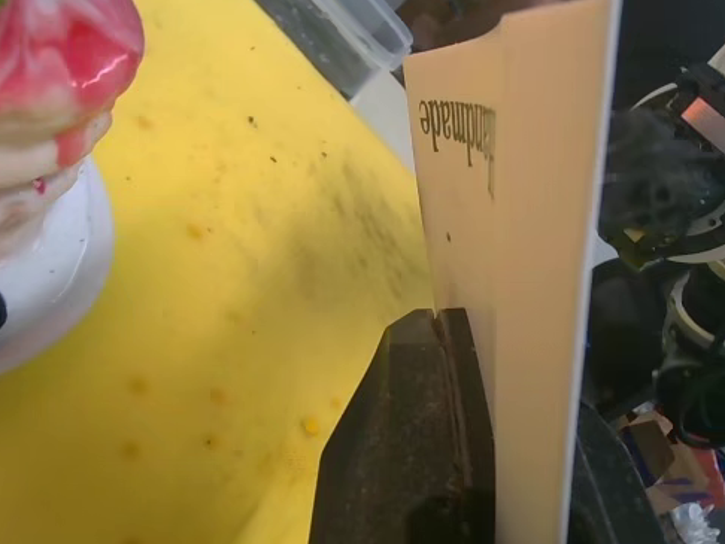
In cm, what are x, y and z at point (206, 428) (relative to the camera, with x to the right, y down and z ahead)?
(-4.4, 4.4, 16.8)

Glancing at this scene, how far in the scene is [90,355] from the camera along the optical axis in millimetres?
157

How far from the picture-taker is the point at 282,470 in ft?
0.59

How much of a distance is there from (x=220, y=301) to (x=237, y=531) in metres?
0.08

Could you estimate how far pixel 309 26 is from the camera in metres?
0.41

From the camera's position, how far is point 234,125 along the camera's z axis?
0.922 ft

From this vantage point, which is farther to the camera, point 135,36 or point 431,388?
point 135,36

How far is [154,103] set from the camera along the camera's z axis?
24.4 centimetres

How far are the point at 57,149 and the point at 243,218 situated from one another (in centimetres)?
11.9

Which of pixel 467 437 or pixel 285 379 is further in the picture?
pixel 285 379

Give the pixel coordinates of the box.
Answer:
(521,298)

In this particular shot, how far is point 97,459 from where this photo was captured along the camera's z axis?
0.461ft

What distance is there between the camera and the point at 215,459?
6.44 inches

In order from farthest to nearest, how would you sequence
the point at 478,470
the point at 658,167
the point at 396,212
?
the point at 396,212, the point at 658,167, the point at 478,470

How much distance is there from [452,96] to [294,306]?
16.7 cm

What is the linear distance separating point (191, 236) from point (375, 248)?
4.71 inches

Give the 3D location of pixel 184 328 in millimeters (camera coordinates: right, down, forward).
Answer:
(-55, 17, 185)

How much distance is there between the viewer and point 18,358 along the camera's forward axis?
0.13 metres
